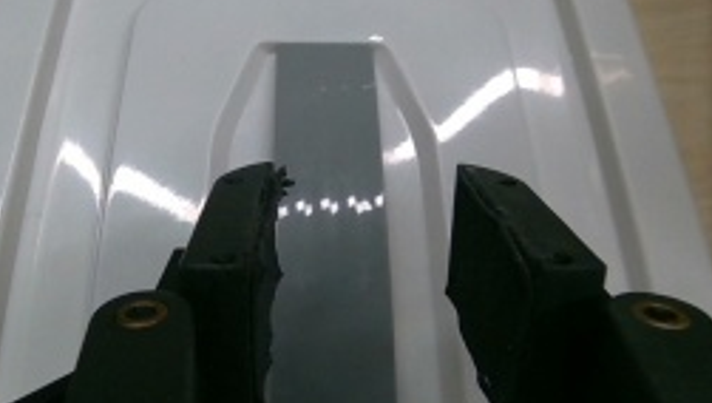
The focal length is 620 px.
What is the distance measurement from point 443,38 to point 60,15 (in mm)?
102

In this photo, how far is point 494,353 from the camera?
84 mm

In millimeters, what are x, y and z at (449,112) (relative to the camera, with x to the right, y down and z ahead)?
(24, -23, 158)

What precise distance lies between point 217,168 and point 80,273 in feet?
0.127

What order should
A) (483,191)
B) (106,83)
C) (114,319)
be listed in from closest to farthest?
(114,319), (483,191), (106,83)

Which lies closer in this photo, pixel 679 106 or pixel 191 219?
pixel 191 219

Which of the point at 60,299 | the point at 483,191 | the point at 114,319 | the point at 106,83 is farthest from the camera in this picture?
the point at 106,83

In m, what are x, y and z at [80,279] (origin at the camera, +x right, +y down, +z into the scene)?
(-0.061, 0.017, 0.133)

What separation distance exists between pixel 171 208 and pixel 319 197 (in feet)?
0.130

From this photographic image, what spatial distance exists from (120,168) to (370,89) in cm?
6.4

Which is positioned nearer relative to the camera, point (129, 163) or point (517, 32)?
point (129, 163)

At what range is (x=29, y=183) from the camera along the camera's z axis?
14.0 centimetres

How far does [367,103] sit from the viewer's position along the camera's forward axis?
149 millimetres

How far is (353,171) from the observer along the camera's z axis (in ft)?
0.430

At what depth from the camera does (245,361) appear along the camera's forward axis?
74 millimetres

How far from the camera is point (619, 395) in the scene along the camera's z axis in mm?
67

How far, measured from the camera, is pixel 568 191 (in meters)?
0.153

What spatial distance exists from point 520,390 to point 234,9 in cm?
12.7

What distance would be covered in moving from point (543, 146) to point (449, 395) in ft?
0.217

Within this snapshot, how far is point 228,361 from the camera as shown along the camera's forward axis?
2.93 inches

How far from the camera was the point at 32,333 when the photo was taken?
12.7 cm

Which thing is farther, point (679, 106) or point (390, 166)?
point (679, 106)

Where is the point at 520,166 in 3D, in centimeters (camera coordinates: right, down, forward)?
(4.0, -0.9, 15.4)
